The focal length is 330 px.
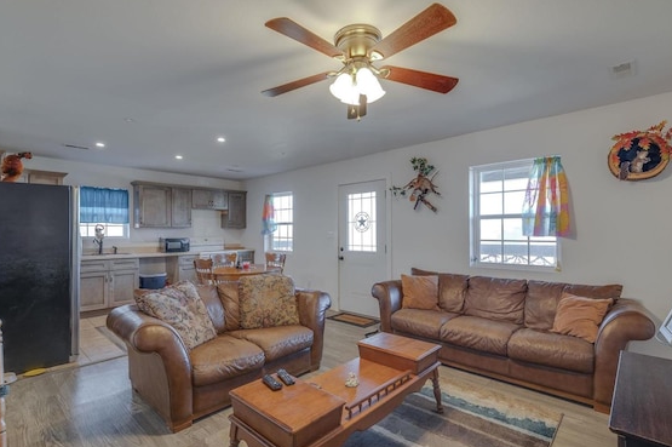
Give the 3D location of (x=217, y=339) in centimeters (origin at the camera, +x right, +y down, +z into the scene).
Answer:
(-99, 97, 271)

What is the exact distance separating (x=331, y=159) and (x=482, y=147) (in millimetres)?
2322

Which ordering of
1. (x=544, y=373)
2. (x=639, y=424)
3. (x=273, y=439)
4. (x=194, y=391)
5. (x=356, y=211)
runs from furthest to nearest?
(x=356, y=211)
(x=544, y=373)
(x=194, y=391)
(x=273, y=439)
(x=639, y=424)

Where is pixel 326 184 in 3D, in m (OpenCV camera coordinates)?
(-0.17, -0.66, 5.73)

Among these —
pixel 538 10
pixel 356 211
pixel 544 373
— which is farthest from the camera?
pixel 356 211

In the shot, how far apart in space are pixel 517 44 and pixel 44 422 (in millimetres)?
4089

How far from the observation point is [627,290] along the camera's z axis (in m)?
3.08

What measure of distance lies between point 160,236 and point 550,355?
6.42 meters

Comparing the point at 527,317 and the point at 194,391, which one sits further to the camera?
the point at 527,317

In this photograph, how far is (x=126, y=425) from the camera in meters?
2.25

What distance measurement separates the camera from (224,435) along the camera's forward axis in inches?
84.7

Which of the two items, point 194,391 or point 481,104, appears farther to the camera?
point 481,104

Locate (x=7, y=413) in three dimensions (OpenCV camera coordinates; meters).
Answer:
(-2.43, 1.41, 2.39)

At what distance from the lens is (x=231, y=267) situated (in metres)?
5.11

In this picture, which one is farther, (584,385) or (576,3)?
(584,385)

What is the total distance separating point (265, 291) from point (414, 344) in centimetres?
146

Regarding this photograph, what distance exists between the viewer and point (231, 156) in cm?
520

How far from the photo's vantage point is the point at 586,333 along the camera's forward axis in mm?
2699

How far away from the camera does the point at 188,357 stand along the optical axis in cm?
227

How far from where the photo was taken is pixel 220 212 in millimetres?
7287

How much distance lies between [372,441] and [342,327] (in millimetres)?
2477

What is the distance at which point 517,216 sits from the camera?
3.79 m

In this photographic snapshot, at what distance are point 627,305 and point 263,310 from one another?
122 inches
